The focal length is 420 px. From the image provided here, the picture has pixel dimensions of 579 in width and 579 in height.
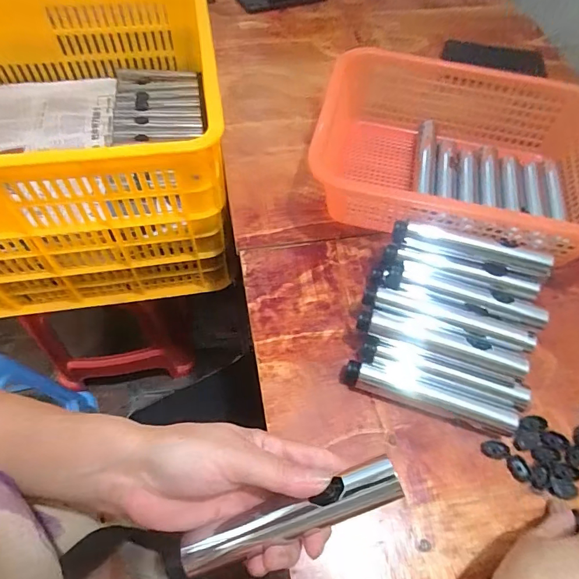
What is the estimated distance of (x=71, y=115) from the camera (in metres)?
0.70

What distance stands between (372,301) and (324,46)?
0.51m

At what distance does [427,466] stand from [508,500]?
69 mm

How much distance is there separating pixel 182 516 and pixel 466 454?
0.24m

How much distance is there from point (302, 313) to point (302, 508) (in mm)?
209

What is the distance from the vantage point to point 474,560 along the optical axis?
1.058 feet

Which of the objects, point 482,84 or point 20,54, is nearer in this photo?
point 482,84

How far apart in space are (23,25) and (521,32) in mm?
821

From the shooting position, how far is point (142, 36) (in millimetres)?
714

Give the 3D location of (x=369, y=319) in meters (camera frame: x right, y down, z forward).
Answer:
(0.073, 0.028, 0.384)

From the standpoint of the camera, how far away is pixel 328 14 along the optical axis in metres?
0.73

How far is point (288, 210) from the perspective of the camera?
505 mm

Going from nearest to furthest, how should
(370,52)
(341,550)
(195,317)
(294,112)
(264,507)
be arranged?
1. (264,507)
2. (341,550)
3. (370,52)
4. (294,112)
5. (195,317)

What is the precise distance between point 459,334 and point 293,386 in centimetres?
16.2

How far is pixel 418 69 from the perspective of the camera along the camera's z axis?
51.5 centimetres

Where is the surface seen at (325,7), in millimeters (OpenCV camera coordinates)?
(63, -496, 737)

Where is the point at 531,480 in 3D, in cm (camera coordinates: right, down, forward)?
(20.4, 16.1, 35.3)

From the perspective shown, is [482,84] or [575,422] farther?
[482,84]

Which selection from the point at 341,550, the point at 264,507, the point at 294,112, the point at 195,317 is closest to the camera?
the point at 264,507

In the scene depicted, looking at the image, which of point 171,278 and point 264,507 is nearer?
point 264,507

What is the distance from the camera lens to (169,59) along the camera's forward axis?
755mm

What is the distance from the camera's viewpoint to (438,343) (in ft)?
1.28

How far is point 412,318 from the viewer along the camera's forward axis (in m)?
0.40
